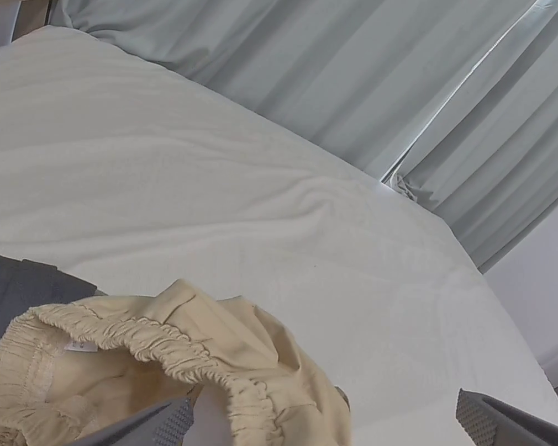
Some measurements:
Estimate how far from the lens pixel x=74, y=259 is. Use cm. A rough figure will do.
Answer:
26 cm
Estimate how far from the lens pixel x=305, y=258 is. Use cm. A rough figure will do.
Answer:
48 cm
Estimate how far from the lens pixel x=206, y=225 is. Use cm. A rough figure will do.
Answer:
41 cm
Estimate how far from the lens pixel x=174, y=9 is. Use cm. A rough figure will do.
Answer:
76 cm
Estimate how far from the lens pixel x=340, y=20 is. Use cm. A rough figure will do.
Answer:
84 cm
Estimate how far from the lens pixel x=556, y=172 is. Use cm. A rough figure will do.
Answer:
130 cm
